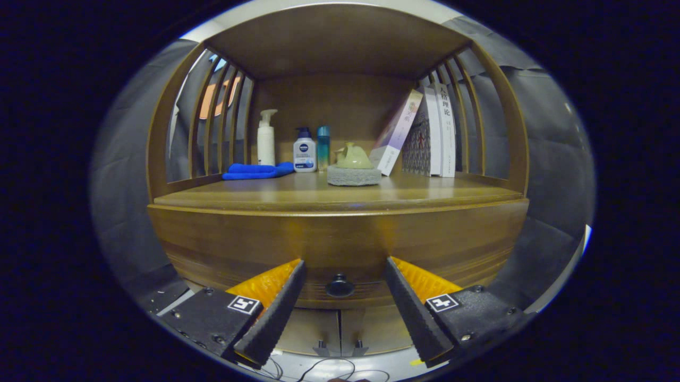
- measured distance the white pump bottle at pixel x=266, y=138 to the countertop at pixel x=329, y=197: 33.6 centimeters
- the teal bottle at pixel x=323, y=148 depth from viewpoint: 44.5 centimeters
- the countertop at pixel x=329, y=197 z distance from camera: 15.3 centimeters
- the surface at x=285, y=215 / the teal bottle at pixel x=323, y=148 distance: 35.4 centimeters
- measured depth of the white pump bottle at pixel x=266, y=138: 38.0 centimeters
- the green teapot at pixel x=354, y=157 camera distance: 21.8 centimeters
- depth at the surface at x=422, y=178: 30.8 centimeters
